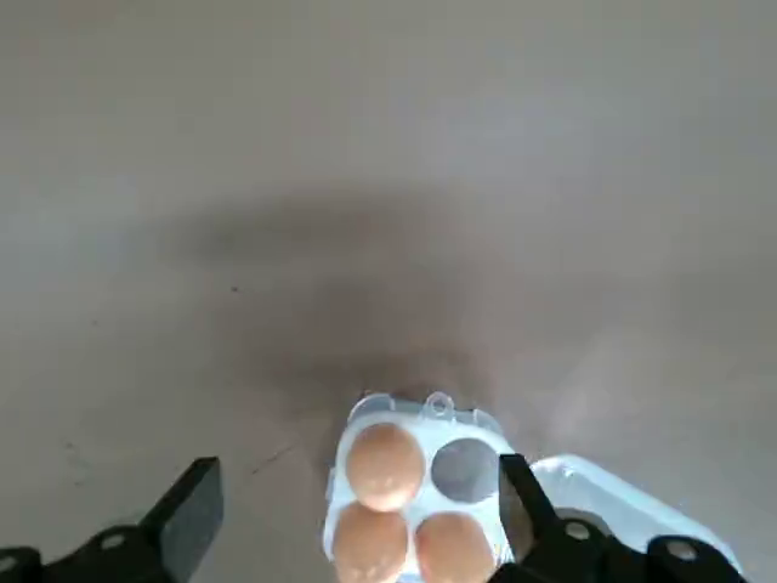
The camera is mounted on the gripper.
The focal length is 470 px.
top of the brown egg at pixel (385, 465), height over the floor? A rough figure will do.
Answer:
Its top is 2 in up.
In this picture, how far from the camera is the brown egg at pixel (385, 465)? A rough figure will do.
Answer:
Its depth is about 9 in.
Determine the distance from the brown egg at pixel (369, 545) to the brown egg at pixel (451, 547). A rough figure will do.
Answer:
I'd say 2 in.
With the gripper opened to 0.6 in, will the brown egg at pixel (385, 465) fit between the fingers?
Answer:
No.
